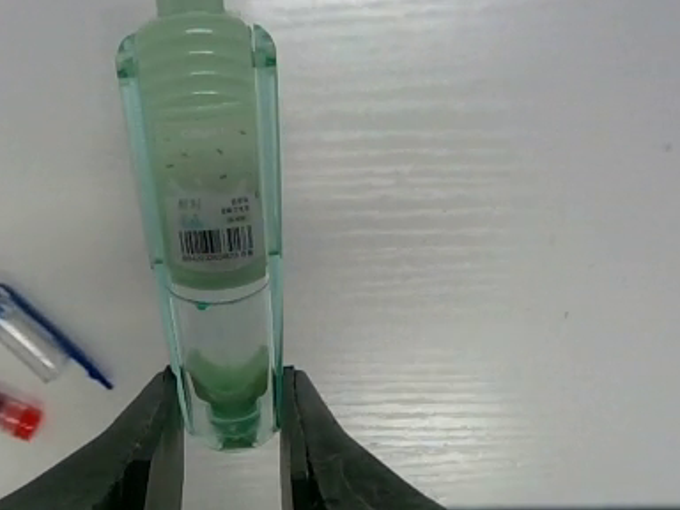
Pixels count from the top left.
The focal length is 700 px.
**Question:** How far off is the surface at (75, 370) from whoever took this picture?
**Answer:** 0.21 m

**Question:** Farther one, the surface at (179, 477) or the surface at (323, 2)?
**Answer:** The surface at (323, 2)

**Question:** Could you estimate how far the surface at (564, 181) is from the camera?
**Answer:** 0.21 m

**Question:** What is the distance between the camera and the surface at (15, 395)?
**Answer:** 0.21 m

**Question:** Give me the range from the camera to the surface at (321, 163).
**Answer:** 0.20 m

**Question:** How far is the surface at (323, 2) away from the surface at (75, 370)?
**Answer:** 0.13 m

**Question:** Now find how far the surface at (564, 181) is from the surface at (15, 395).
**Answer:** 0.18 m

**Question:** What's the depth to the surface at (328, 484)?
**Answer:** 0.08 m

